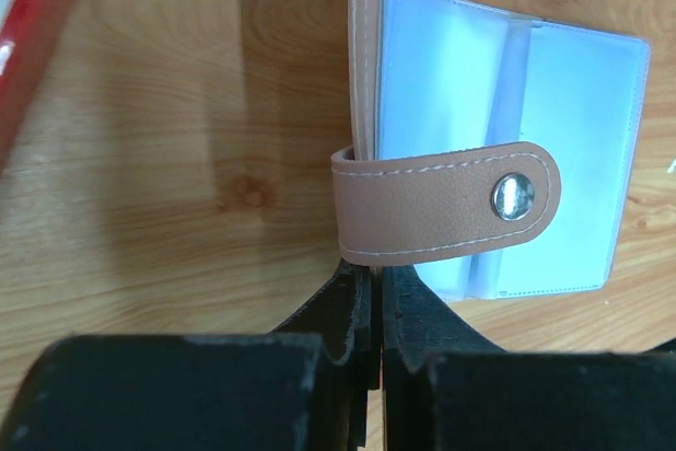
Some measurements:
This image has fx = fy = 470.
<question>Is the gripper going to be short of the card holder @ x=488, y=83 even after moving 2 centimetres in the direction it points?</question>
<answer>Yes</answer>
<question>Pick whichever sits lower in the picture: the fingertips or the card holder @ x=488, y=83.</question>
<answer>The fingertips</answer>
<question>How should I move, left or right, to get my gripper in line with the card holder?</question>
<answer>Right</answer>
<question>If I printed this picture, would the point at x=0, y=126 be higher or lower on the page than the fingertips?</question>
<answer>Higher</answer>
